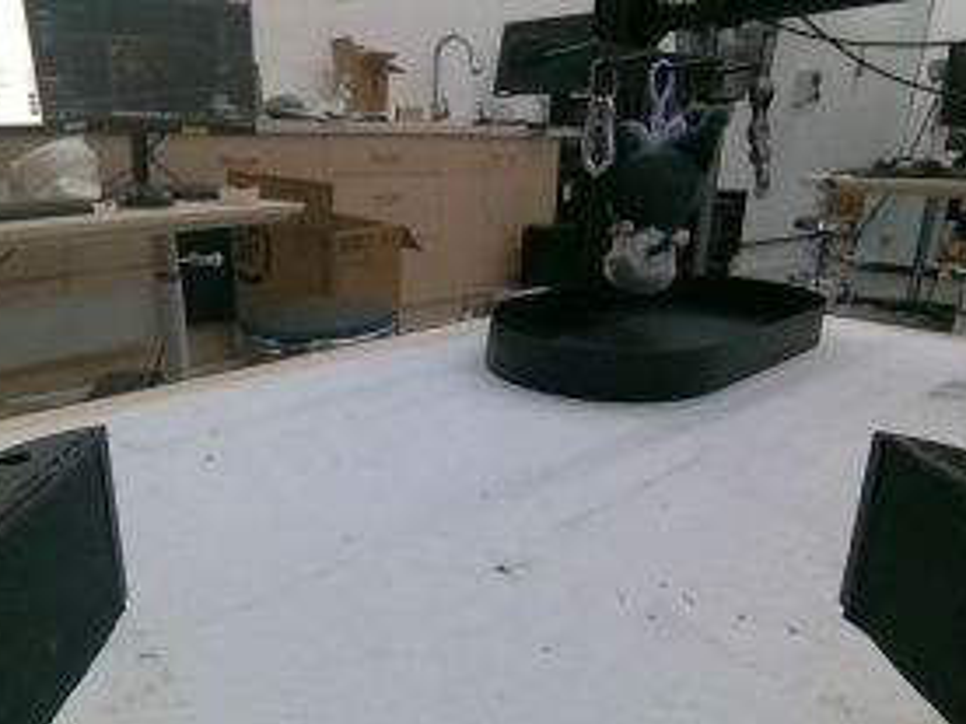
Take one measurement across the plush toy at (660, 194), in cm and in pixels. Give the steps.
Actual size ≈ 6.6 cm
Edges: (606, 176), (695, 206)
Size in pixels = √((695 - 606)² + (206 - 176)²) = 94 px
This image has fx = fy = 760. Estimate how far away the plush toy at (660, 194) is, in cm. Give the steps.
Distance = focal length × actual size / size in pixels = 760 × 6.6 / 94 = 53.4 cm
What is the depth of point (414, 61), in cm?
331.9
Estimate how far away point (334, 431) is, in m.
0.380
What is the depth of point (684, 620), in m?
0.231
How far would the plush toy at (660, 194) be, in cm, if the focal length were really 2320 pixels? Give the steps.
Distance = focal length × actual size / size in pixels = 2320 × 6.6 / 94 = 162.9 cm
